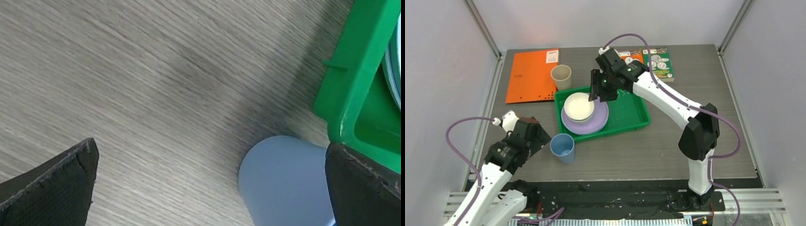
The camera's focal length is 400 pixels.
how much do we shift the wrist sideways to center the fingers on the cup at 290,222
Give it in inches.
1.3 inches to the right
